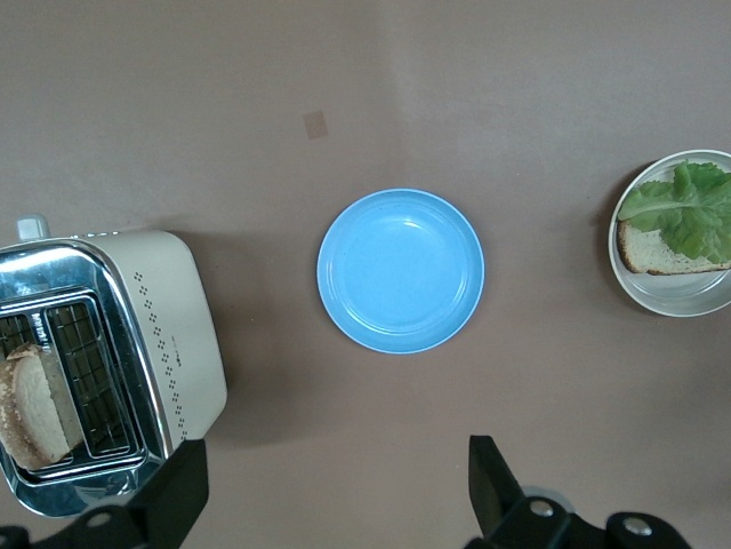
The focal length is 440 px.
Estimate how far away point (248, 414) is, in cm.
57.8
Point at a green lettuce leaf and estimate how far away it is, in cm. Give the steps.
Pixel: (689, 206)
Endpoints: (674, 169), (674, 251)
Size in pixels = 251 - 169 = 82 px
Actual size ~ 9.6 cm
Distance = focal length * actual size / size in pixels = 440 * 9.6 / 82 = 51.5 cm
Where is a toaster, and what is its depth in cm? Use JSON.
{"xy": [112, 302], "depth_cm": 37.0}
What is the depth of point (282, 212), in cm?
53.9
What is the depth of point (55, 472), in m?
0.391
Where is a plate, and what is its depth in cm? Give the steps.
Pixel: (400, 262)
Endpoints: (318, 271), (483, 271)
Size in pixels = 483 - 318 = 165 px
Actual size ~ 19.9 cm
Distance = focal length * actual size / size in pixels = 440 * 19.9 / 165 = 53.1 cm
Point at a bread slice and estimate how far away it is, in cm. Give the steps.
Pixel: (39, 420)
Endpoints: (12, 352), (51, 463)
Size in pixels = sqrt((51 - 12)**2 + (463 - 352)**2) = 118 px
Actual size ~ 9.7 cm
Distance = focal length * actual size / size in pixels = 440 * 9.7 / 118 = 36.2 cm
